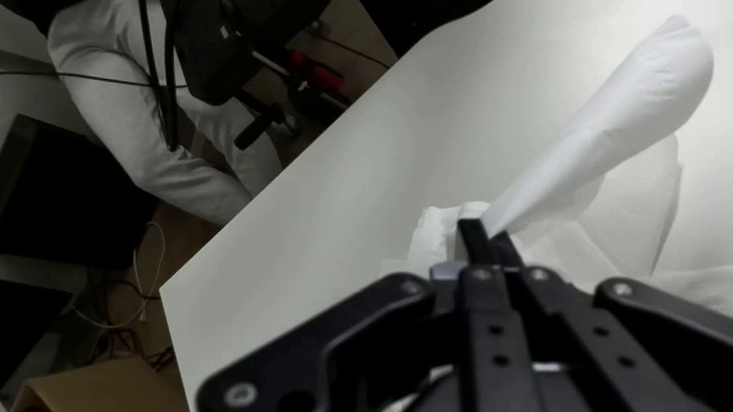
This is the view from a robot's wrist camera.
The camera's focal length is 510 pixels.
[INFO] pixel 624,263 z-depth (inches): 14.6
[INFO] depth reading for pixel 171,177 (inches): 51.6
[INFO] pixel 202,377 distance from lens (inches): 23.9
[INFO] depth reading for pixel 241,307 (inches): 23.5
